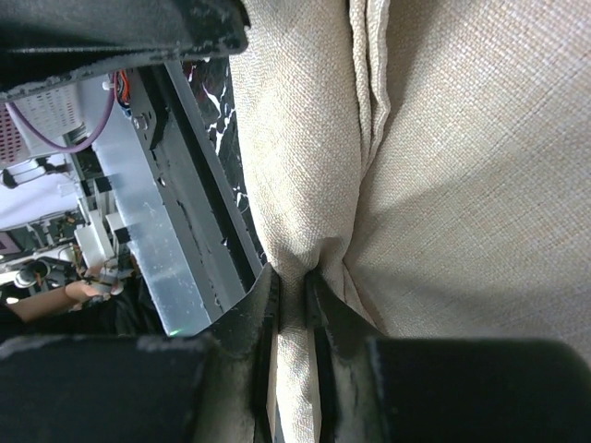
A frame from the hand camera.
1. Estimate how far from the lens the surface at (529, 123) is. Answer in a sentence.
The distance between the lens and the surface at (529, 123) is 7.7 cm.
2. What is the distance between the camera and the surface at (157, 187)? Answer in a sentence.
The distance between the lens and the surface at (157, 187) is 35.3 cm.
3. is the surface at (31, 217) more distant from the lens than the surface at (511, 125)
yes
4. So how far away from us is the surface at (285, 359) in this picture? Answer in a sentence.
Looking through the camera, the surface at (285, 359) is about 13.2 cm away.
